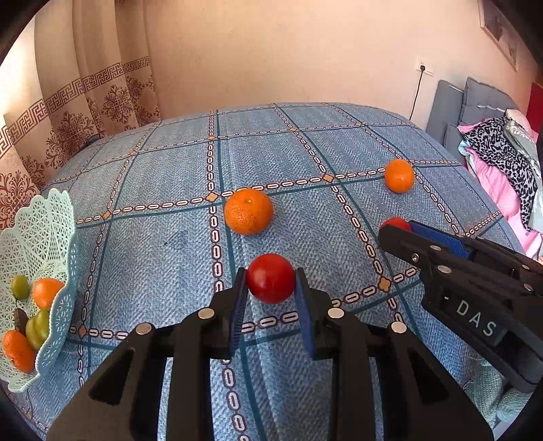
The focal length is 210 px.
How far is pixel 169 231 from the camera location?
0.578 feet

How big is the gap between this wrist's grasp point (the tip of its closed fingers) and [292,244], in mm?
47

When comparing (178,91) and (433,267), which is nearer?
(433,267)

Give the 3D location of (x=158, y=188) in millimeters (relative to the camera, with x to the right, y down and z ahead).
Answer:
(-125, -38, 211)

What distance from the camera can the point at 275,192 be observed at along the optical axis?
0.209 metres

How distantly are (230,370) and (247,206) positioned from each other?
0.117 metres

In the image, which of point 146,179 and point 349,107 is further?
point 349,107

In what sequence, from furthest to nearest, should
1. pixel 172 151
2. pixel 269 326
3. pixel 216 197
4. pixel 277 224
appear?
pixel 172 151, pixel 216 197, pixel 277 224, pixel 269 326

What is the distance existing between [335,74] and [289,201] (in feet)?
3.369

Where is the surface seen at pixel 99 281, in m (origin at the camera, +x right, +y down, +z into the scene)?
(-0.151, 0.053, 0.135)

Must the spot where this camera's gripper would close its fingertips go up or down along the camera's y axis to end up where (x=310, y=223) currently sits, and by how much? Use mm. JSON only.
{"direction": "up", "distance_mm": 34}

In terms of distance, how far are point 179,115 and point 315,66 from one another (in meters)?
0.728

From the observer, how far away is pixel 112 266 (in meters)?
0.146

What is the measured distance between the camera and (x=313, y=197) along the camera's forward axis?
0.205 meters

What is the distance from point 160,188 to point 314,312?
20.9 cm

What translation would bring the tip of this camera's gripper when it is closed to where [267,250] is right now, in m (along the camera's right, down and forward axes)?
(-0.001, -0.012, 0.034)

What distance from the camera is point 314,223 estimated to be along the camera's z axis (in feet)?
0.601

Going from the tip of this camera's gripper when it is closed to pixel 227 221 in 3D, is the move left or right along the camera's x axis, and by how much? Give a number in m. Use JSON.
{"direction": "left", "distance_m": 0.033}

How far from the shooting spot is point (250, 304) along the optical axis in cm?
13.7

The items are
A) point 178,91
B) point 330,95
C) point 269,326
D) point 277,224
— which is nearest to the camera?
point 269,326

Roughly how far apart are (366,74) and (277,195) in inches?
44.47

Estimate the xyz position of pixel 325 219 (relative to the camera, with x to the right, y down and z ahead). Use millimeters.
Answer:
(52, -2, 186)

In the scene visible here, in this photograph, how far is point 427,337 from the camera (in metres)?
0.108

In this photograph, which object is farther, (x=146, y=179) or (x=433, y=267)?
(x=146, y=179)

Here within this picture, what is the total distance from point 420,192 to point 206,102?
0.997 m

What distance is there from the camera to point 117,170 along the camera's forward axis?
23.4 cm

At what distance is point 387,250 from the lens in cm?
12.5
